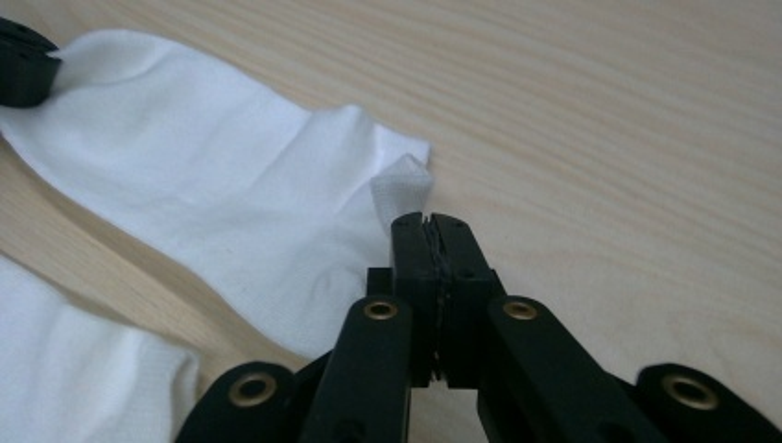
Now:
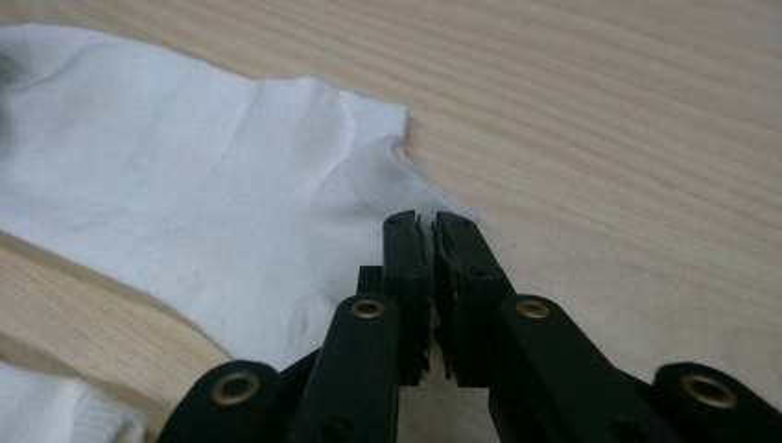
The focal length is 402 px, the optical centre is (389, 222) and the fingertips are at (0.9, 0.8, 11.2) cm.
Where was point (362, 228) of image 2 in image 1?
[379, 229]
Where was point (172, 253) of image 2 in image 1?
[210, 231]
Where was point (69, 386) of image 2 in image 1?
[130, 333]
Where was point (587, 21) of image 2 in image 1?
[572, 56]
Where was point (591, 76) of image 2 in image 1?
[573, 102]
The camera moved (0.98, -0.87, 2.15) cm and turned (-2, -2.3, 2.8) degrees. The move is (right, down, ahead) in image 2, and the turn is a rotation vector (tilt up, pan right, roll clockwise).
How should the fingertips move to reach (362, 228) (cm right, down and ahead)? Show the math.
Match in image 1: (379, 229)
Lens distortion: small
Corrected for the turn = (379, 229) rotated by (2, 2.3, -2.8) degrees = (395, 215)
Parallax in x = 395 - 362 = 33 px
Pixels from centre = 395 - 389 = 6 px
Depth = (focal length * move right - pixels from centre * move ahead) / parallax = (402 * 0.98 - 6 * 2.15) / 33 = (393.96 - 12.9) / 33 = 381.06 / 33 = 11.5 cm
Right of the camera = (x - centre x) * depth / focal length = (362 - 389) * 11.5 / 402 = -0.8 cm
Down from the camera = (y - centre y) * depth / focal length = (228 - 222) * 11.5 / 402 = 0.2 cm
From the fingertips = (right, down, depth) - fingertips = (-0.8, 0.2, 11.5) - (0.9, 0.8, 11.2) = (-1.7, -0.6, 0.3) cm
Is that point where the fingertips would close? yes
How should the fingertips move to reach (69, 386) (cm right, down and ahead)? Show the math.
Match in image 1: (130, 333)
Lens distortion: small
Corrected for the turn = (130, 333) rotated by (2, 2.3, -2.8) degrees = (160, 327)
Parallax in x = 160 - 69 = 91 px
Pixels from centre = 160 - 389 = -229 px
Depth = (focal length * move right - pixels from centre * move ahead) / parallax = (402 * 0.98 - (-229) * 2.15) / 91 = (393.96 - (-492.35)) / 91 = 886.31 / 91 = 9.7 cm
Right of the camera = (x - centre x) * depth / focal length = (69 - 389) * 9.7 / 402 = -7.7 cm
Down from the camera = (y - centre y) * depth / focal length = (386 - 222) * 9.7 / 402 = 4.0 cm
From the fingertips = (right, down, depth) - fingertips = (-7.7, 4.0, 9.7) - (0.9, 0.8, 11.2) = (-8.6, 3.2, -1.5) cm
Is that point where the fingertips would close? no
